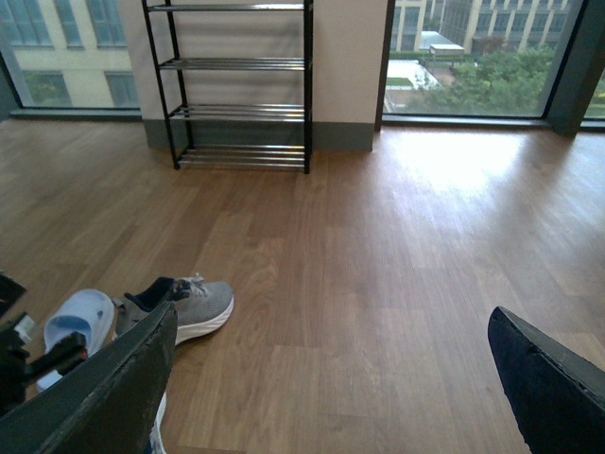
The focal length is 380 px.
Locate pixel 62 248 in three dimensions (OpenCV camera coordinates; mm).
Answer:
(-612, 43, 953)

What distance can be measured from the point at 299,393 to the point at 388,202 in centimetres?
70.7

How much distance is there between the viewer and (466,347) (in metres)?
0.693

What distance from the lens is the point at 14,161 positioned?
1.423 metres

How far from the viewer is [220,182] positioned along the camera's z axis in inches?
50.56

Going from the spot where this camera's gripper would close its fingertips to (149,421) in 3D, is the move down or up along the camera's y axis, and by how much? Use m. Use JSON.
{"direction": "down", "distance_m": 0.021}

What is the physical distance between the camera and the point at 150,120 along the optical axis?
5.046 ft

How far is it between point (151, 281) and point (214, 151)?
0.796 m

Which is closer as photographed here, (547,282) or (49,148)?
(547,282)

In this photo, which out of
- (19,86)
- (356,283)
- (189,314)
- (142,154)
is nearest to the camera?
(189,314)

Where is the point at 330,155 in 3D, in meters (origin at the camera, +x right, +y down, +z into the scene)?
(0.109, -0.299, 1.489)

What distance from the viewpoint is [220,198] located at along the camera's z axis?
1.183 metres

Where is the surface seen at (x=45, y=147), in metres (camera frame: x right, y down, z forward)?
(-1.074, -0.352, 1.559)

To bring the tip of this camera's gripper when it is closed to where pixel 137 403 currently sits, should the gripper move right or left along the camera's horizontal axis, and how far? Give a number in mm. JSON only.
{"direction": "left", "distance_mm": 43}

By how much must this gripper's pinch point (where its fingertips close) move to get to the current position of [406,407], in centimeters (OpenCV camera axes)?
(15.8, 25.7, 49.5)

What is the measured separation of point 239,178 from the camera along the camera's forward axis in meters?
1.307

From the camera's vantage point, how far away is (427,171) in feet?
4.471

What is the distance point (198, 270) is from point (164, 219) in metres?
0.275

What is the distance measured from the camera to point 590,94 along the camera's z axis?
5.299ft

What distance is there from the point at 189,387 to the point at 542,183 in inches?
51.09

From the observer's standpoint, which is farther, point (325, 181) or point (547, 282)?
point (325, 181)

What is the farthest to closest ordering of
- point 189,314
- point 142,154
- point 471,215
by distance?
point 142,154
point 471,215
point 189,314

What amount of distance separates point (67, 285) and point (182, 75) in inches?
36.80

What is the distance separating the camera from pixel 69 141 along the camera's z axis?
5.306 feet

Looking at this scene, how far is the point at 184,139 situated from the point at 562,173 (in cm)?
147.0

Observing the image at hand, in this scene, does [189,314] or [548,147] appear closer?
[189,314]

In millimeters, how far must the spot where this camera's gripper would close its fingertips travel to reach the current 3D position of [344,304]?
701
